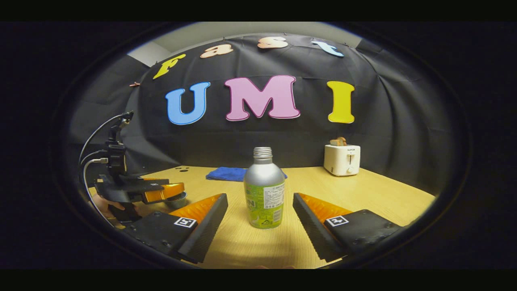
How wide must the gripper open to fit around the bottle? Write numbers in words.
sixty-one millimetres

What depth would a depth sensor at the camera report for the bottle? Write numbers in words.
one hundred seventy-six millimetres

